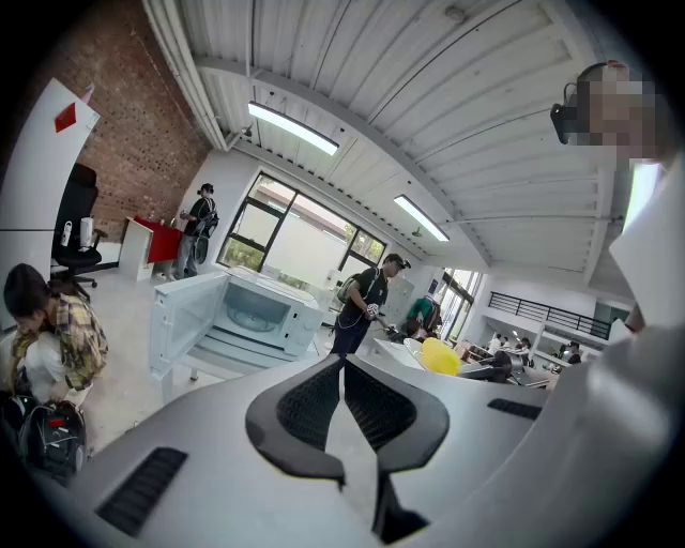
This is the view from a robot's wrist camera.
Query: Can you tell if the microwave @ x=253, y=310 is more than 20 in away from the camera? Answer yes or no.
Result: Yes.
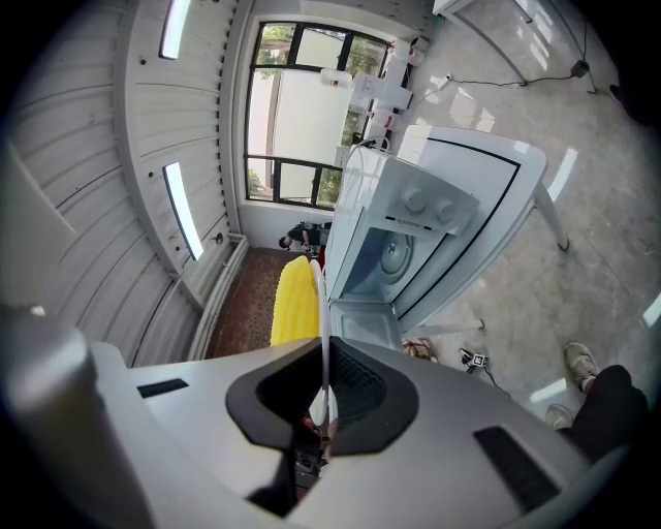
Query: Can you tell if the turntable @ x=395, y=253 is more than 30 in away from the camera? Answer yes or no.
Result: No.
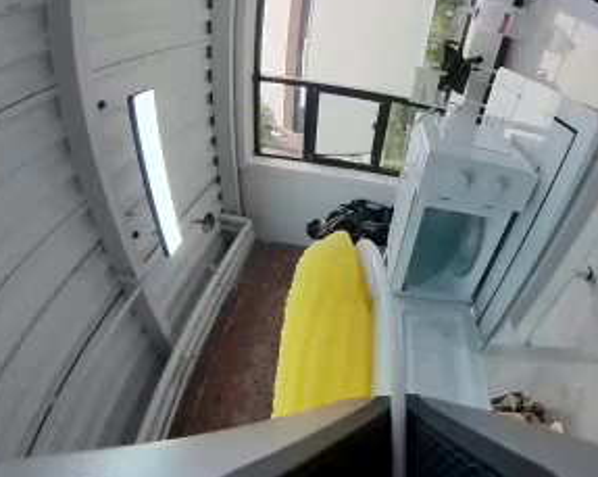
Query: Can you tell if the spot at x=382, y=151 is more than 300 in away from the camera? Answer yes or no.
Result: No.
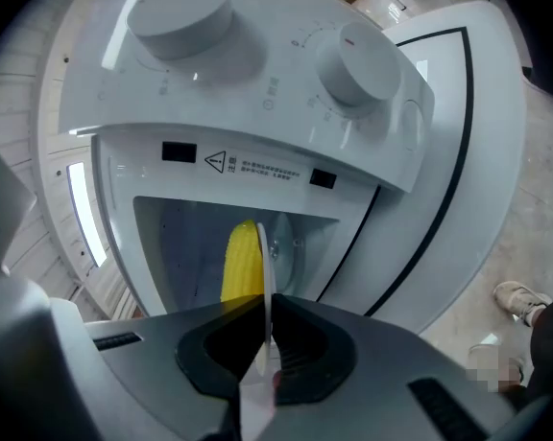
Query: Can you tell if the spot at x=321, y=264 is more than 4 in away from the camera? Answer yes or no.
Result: Yes.
